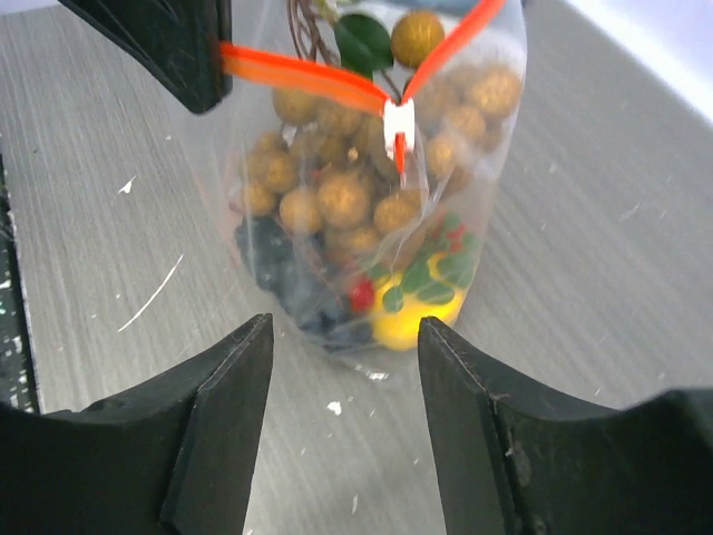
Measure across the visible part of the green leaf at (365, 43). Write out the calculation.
Physical size ≈ 2.7 cm
Endpoints: (339, 50), (389, 38)
Size in the image = √((389 - 339)² + (50 - 38)²) = 51 px
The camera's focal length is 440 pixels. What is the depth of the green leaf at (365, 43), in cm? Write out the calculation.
Distance = focal length × physical size / size in the image = 440 × 2.7 / 51 = 23.3 cm
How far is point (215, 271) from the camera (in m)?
0.369
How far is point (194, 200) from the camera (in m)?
0.403
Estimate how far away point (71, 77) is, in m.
0.474
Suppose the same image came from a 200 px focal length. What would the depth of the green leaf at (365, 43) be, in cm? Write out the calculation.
Distance = focal length × physical size / size in the image = 200 × 2.7 / 51 = 10.6 cm
